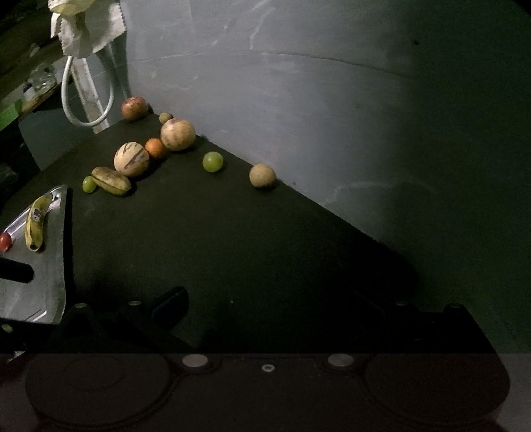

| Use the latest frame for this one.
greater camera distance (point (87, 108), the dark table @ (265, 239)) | point (87, 108) |
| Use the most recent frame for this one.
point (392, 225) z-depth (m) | 0.194 |
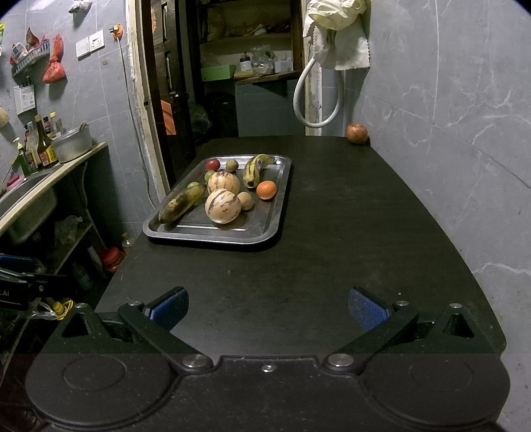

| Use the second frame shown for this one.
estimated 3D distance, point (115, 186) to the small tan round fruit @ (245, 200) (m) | 1.049 |
